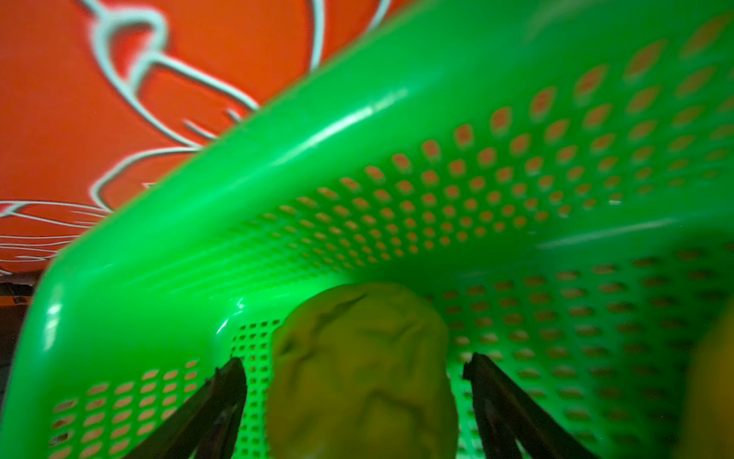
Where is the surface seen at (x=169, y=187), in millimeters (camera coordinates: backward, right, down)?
(-74, -54, -9)

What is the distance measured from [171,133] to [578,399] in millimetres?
257

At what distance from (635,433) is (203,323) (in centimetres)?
22.5

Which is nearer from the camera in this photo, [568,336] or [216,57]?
[568,336]

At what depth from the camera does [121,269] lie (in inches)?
4.75

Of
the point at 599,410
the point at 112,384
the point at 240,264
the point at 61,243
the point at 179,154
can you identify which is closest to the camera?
the point at 599,410

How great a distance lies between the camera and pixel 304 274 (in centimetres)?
13.6

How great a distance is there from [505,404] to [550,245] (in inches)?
2.35

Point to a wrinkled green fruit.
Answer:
[361, 337]

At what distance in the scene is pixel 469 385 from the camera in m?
0.110

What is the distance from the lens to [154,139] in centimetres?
18.4

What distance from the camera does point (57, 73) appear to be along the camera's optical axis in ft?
0.425

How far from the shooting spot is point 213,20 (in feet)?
0.381

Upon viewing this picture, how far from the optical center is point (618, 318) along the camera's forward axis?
89 mm

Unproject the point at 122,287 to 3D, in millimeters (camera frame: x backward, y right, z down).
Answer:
(-138, -127, 33)

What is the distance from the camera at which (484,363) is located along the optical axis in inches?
3.38

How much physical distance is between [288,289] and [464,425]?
10.7 cm

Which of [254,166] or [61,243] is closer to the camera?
[254,166]
